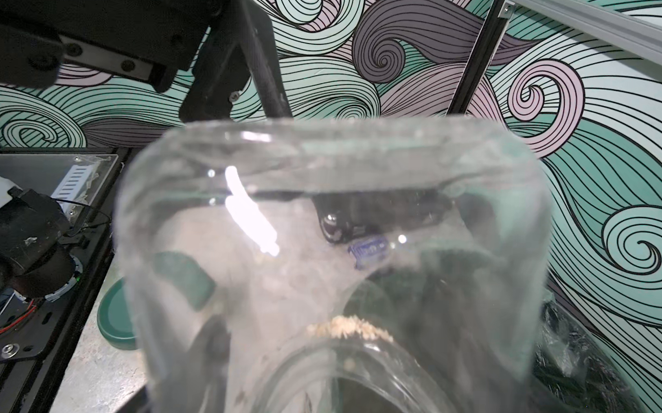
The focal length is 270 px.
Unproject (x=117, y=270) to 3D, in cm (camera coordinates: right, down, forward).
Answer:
(-33.8, 9.3, 44.8)

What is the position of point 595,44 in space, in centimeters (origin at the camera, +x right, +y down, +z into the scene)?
(40.8, -23.4, 39.9)

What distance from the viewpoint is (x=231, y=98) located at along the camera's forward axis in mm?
155

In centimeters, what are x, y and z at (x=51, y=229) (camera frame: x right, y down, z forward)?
(-35.5, 2.6, 35.9)

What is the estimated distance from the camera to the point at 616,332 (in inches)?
15.70

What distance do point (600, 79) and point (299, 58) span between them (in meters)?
0.508

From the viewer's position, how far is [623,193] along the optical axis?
15.00 inches

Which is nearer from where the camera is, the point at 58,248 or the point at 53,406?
the point at 53,406

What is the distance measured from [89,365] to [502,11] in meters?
0.863

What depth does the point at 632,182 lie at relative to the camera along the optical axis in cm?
37.1

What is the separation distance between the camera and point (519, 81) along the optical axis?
52.4cm

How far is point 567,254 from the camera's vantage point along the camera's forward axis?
1.506 ft

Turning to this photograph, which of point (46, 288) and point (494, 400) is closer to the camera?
point (494, 400)

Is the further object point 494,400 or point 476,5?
point 476,5

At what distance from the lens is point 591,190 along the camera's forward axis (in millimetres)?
419

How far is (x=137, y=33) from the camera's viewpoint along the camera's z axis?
0.120 metres

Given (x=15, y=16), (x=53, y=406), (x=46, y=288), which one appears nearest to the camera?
(x=15, y=16)

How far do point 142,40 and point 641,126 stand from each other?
561 millimetres

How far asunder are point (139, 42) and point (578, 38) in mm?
601

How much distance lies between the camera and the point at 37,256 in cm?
34.9

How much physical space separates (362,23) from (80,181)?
629 millimetres

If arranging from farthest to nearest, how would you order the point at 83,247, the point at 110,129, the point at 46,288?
the point at 110,129 > the point at 83,247 > the point at 46,288

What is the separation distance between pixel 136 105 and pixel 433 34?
0.639 metres
